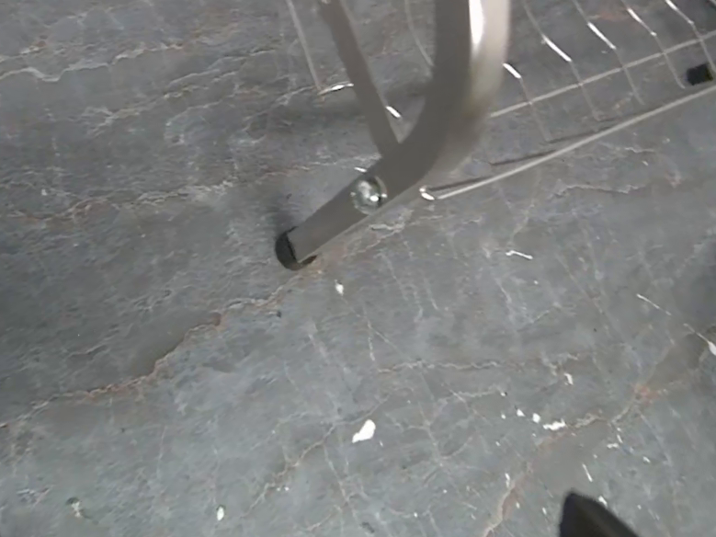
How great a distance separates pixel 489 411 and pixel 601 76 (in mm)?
200

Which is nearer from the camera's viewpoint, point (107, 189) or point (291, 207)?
point (107, 189)

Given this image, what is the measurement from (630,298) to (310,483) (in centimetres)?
20.0

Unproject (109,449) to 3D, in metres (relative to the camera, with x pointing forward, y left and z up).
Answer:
(0.215, 0.087, -0.058)

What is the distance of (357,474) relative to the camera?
0.259 meters

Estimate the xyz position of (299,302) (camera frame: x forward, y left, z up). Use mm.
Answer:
(258, 26, -12)

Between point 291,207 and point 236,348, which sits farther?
point 291,207

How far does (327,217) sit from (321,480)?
0.099 meters

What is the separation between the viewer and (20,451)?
201 millimetres

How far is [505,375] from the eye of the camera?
11.91 inches

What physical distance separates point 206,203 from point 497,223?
148 mm

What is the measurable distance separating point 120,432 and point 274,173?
0.112m

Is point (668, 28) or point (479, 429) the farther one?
point (668, 28)

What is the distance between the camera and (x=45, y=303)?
0.210 metres

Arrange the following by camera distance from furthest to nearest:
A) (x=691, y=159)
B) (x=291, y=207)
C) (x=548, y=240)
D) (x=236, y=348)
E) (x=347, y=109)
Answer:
1. (x=691, y=159)
2. (x=548, y=240)
3. (x=347, y=109)
4. (x=291, y=207)
5. (x=236, y=348)

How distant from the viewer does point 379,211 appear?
19.1 centimetres

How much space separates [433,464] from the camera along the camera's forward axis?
0.907 feet

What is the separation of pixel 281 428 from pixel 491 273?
12.4 centimetres

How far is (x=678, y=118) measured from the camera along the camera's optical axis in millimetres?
403

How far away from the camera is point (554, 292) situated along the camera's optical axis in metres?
0.326

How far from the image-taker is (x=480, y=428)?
291mm

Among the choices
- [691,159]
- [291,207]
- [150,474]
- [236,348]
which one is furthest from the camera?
[691,159]

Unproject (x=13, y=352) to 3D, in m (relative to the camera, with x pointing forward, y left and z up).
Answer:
(0.203, 0.118, -0.027)
